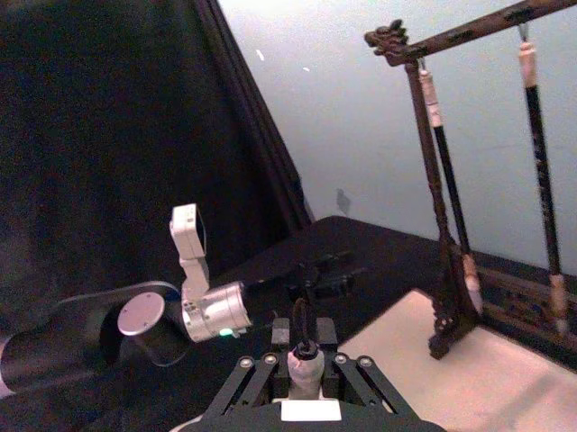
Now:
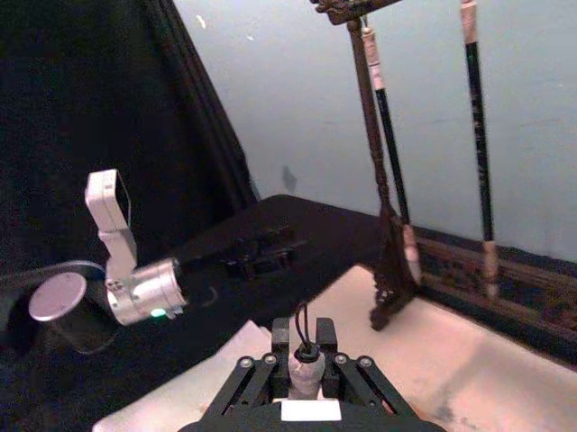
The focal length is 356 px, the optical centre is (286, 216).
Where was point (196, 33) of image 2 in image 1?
[254, 65]
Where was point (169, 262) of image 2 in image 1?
[237, 285]
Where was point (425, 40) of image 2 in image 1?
[482, 70]
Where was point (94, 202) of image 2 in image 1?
[178, 234]
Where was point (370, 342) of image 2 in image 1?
[428, 370]
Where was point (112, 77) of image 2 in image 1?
[180, 110]
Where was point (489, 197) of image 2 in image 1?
[553, 232]
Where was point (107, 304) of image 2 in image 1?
[182, 322]
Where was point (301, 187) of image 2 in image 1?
[355, 209]
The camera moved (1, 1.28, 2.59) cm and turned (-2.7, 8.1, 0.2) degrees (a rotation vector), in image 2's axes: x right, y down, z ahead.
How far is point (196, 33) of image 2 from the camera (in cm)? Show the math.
Match in image 1: (254, 65)
Lens distortion: small
With the camera's turn undone = (254, 65) rotated by (2.7, -8.1, -0.2) degrees = (200, 41)
Shift in y = 41 - 33 = 8 px, too small to triangulate
Estimated depth ~ 86.2 cm
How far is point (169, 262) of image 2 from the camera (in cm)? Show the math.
Match in image 1: (237, 285)
Lens distortion: small
With the camera's turn undone = (237, 285) rotated by (2.7, -8.1, -0.2) degrees = (185, 270)
Shift in x = 185 - 169 = 16 px
Pixels from centre = 185 - 286 = -101 px
Depth = (focal length * move right - pixels from centre * move ahead) / shift = (356 * 1 - (-101) * 2.59) / 16 = (356 - (-261.59)) / 16 = 617.59 / 16 = 38.6 cm
